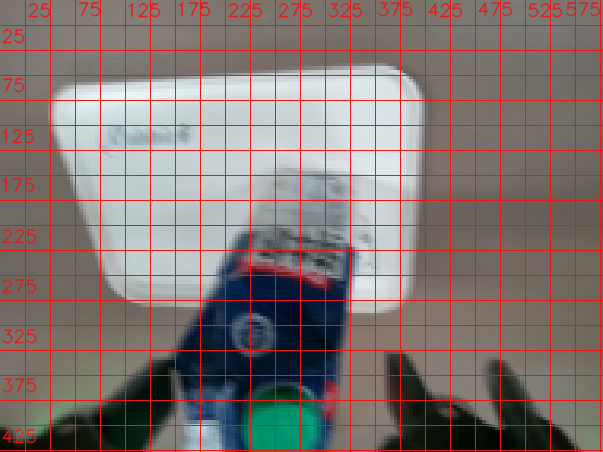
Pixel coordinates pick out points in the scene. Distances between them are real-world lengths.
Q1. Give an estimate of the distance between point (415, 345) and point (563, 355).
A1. Approx. 14 cm

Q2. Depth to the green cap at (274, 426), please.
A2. Approx. 12 cm

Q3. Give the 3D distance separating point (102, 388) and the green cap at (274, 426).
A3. Approx. 47 cm

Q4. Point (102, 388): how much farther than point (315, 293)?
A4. Approx. 33 cm

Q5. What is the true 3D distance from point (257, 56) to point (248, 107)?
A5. Approx. 4 cm

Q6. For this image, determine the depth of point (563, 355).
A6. Approx. 36 cm

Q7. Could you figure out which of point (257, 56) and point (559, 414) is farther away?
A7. Point (559, 414)

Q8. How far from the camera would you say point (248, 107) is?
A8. Approx. 29 cm

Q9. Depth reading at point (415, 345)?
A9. Approx. 38 cm

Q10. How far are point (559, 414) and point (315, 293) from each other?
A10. Approx. 41 cm

